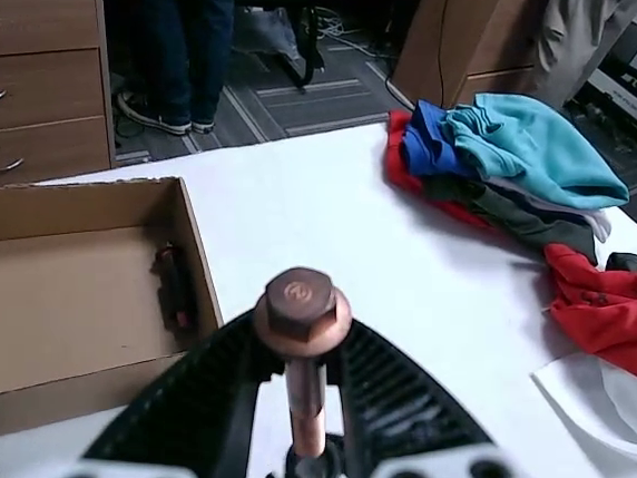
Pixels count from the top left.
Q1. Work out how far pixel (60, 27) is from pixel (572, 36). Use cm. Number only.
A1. 155.7

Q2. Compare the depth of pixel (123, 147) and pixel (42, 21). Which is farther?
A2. pixel (123, 147)

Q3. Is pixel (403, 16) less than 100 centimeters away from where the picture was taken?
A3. no

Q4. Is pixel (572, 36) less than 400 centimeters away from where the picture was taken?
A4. yes

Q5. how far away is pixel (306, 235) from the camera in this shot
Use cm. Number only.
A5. 45.3

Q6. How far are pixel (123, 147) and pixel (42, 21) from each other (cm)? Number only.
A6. 54.8

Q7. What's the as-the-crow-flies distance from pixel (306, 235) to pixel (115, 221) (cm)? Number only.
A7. 15.9

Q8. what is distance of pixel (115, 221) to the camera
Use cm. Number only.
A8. 40.4

